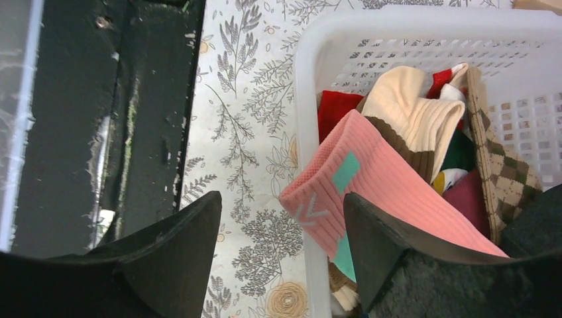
> I'm wondering how far the spot at column 318, row 144 is from the pink sock seen at column 384, row 192.
Around 53 mm, point to point.
> how far is the spot at column 469, row 119 from the spot at column 125, row 242 in real life
roughly 264 mm
> Depth-wise, the spot at column 52, row 191 or the pink sock seen at column 384, row 192: which comes first?
The closer one is the pink sock seen at column 384, row 192.
> in the picture how much farther away the spot at column 79, row 221 is than the spot at column 125, row 242
I'd say 153 mm.
> Range to the spot at column 88, row 124?
That's 237 mm.
> What's the distance from my viewpoint to the spot at column 318, row 144?
Roughly 171 mm.
> How far does the spot at column 469, row 119 lie from the point of view of this shot?
240 mm.
> How far off is the spot at column 85, row 126 from whoever took this picture?
Its depth is about 237 mm.
